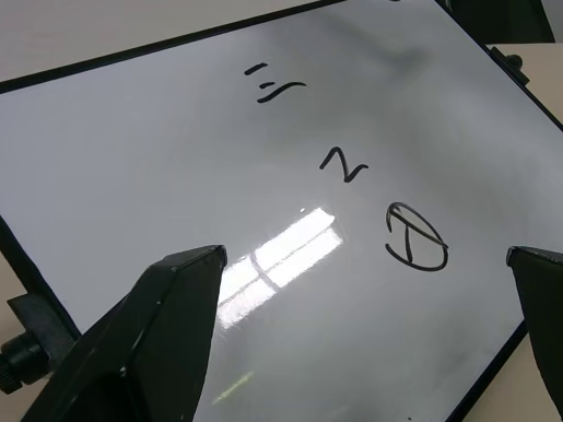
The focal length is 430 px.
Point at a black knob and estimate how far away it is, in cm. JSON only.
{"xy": [21, 361], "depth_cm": 11.9}
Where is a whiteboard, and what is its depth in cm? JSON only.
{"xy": [359, 326], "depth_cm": 16.5}
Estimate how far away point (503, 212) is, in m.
0.22
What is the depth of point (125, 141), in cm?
16.5
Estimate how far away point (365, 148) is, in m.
0.21
